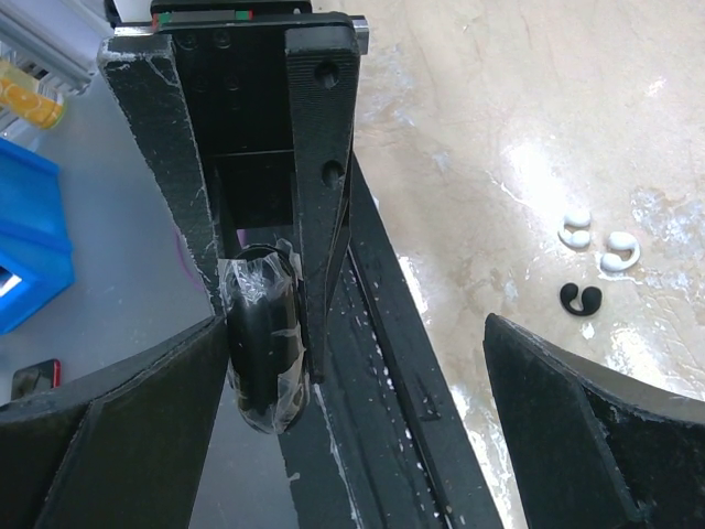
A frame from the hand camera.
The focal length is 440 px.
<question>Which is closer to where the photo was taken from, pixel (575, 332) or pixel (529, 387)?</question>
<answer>Pixel (529, 387)</answer>
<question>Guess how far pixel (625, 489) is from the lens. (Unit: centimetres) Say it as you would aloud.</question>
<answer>Seven centimetres</answer>
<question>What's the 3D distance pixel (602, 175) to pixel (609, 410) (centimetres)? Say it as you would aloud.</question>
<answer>Thirty centimetres</answer>
